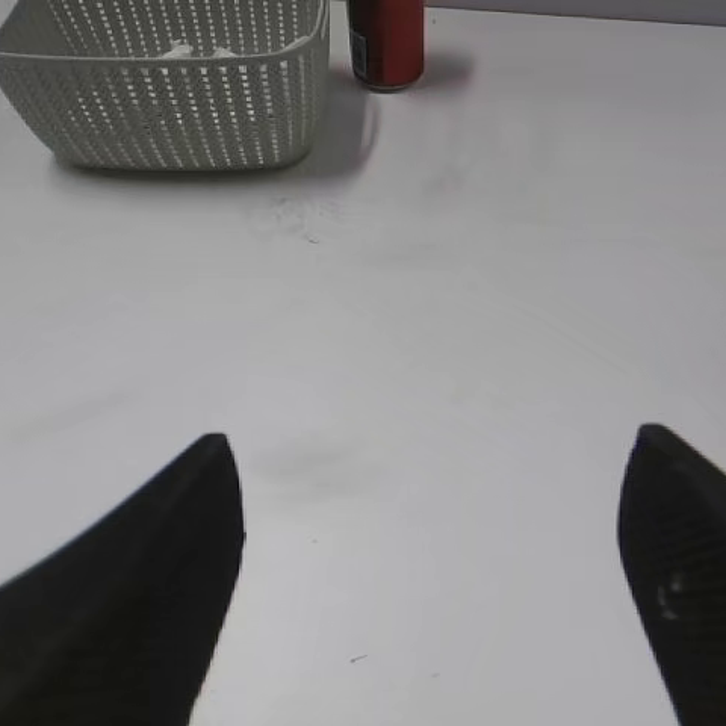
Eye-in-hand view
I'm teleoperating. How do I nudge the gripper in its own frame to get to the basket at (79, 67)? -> Left 19.1 centimeters / up 3.7 centimeters / forward 34.4 centimeters.
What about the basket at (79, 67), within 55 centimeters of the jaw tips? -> Yes.
